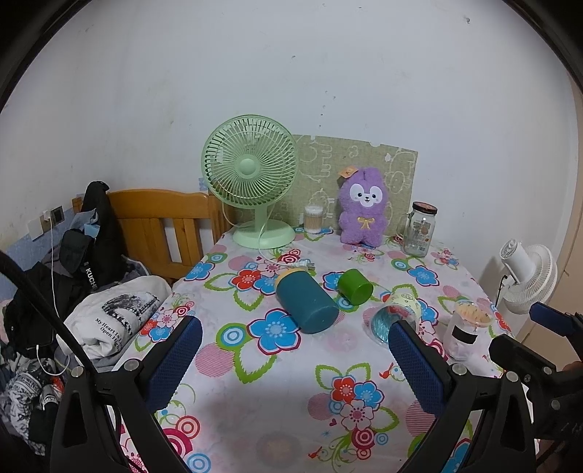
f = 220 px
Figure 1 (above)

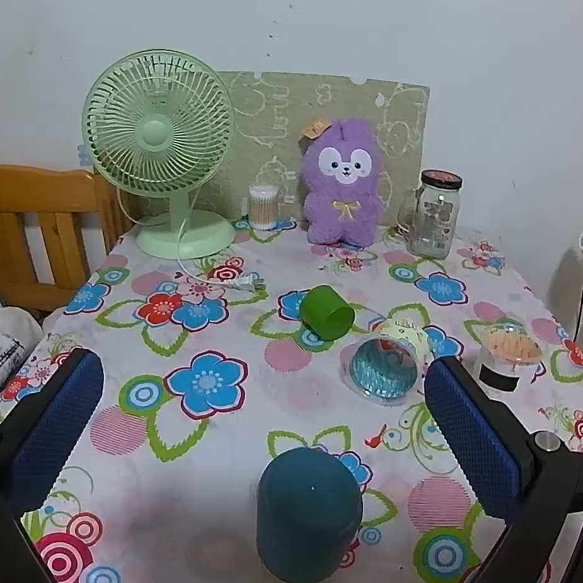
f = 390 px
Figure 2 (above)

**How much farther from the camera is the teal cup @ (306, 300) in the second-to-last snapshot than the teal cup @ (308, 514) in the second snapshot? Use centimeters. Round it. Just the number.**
17

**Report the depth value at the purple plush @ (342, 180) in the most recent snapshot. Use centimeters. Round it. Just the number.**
63

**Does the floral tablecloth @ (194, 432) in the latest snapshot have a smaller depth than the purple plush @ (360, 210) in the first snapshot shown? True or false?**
true

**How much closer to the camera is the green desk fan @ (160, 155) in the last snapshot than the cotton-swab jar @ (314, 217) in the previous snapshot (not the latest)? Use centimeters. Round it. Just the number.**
14

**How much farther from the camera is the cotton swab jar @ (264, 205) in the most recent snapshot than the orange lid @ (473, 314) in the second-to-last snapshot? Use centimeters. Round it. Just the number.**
46

